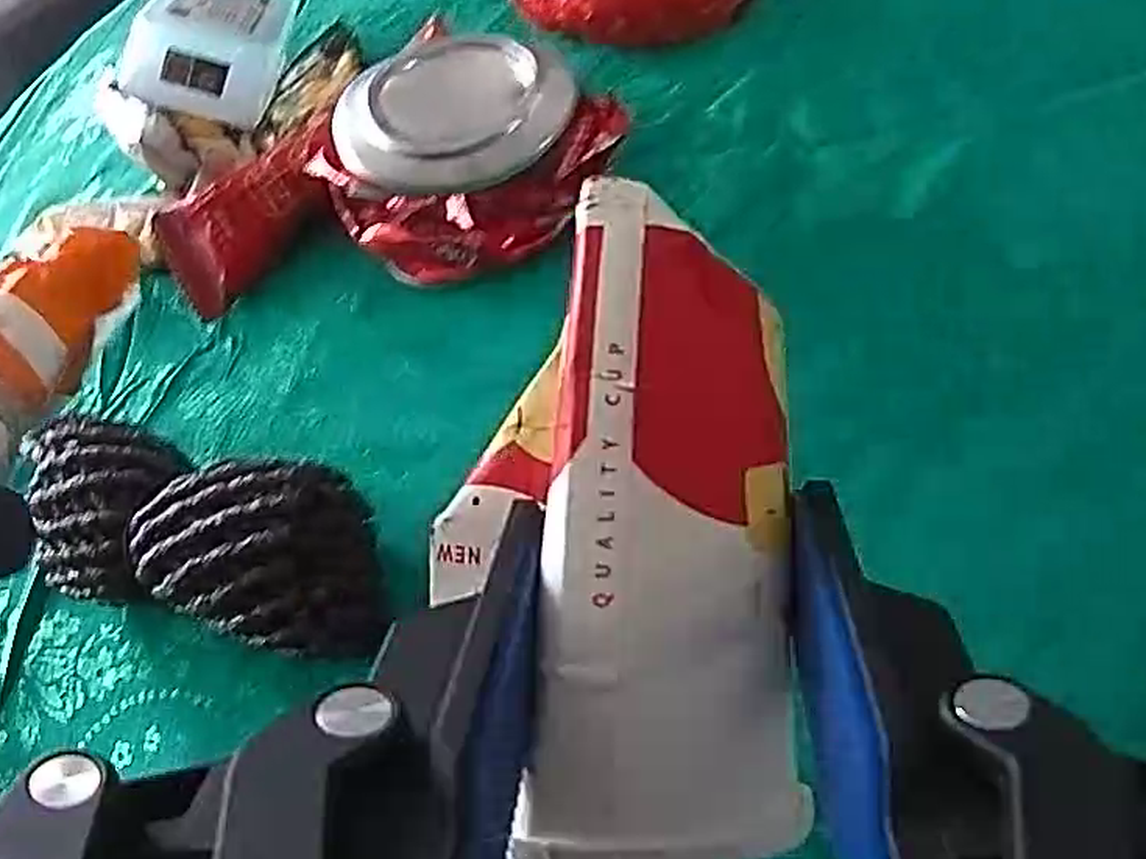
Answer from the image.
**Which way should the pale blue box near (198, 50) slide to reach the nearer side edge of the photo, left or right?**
left

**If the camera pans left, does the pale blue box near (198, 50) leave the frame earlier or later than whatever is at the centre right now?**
later

